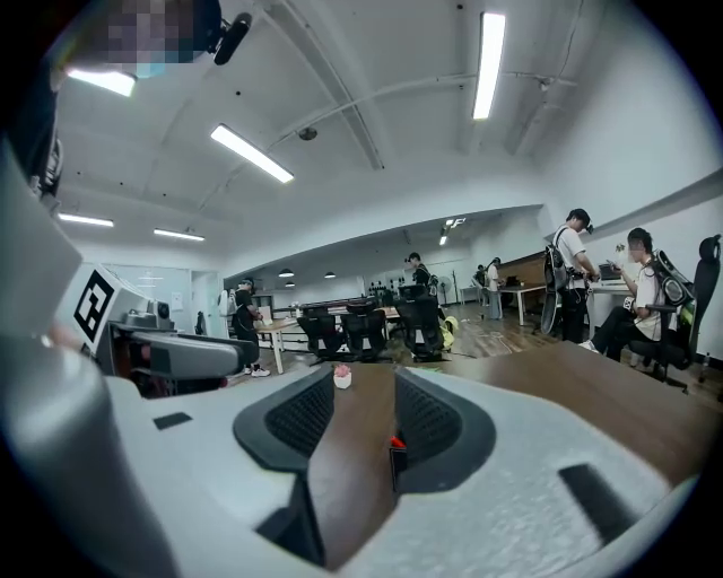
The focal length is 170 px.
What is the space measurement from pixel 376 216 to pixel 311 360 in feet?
9.48

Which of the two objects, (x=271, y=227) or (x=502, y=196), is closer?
(x=502, y=196)

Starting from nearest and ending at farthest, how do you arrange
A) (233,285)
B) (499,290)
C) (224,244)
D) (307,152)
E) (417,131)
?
1. (417,131)
2. (307,152)
3. (499,290)
4. (224,244)
5. (233,285)

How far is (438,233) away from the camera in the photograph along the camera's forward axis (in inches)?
195.74

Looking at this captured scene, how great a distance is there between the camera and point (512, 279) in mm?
3510

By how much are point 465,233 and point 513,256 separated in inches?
66.01

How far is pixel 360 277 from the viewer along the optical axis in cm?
477.8

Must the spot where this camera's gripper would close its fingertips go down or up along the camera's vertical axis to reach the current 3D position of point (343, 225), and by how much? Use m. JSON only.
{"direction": "up", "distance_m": 1.183}

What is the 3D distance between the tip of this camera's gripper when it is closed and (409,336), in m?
2.01

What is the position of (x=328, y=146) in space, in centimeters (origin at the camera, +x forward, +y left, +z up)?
(234.0, 57.8, 229.5)

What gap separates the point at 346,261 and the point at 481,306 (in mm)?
4766

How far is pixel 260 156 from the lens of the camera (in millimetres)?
1589

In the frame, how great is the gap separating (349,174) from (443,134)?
187.3cm

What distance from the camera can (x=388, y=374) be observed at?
65.2cm

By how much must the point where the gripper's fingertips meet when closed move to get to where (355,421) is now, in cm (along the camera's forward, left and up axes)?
(27.9, 1.4, -31.7)

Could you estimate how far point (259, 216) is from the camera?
12.846ft

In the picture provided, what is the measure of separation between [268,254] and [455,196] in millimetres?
4166

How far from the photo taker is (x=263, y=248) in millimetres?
3883

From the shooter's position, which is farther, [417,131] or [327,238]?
[327,238]

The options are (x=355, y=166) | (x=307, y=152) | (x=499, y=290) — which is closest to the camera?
(x=307, y=152)

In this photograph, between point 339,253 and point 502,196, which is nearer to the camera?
point 502,196

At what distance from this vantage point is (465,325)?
365.6 centimetres

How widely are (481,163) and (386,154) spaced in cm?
168.6

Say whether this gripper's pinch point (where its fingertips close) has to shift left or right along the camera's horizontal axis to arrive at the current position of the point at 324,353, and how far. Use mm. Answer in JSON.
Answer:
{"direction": "left", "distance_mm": 532}

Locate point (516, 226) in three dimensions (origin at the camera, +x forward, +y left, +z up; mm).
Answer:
(2945, -3452, 1305)

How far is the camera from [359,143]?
2.25 meters

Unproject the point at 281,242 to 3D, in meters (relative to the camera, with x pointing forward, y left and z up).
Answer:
(3.672, 1.883, 0.981)
